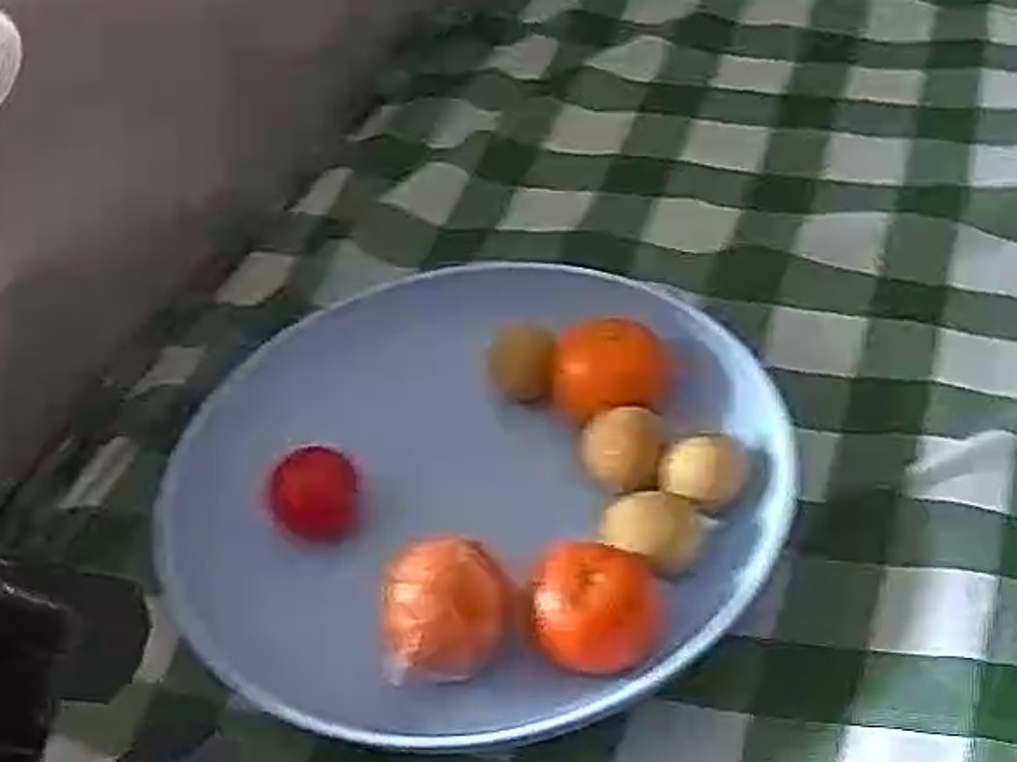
**A person faces the camera. To push the orange fruit located at x=596, y=596 toward the red fruit located at x=316, y=485, which way should they slide it, their left or right?**
right

**Would moving the red fruit located at x=316, y=485 a bit to the left, as the camera sees it, bring it sideways closer to the orange fruit located at x=596, y=596?**
no

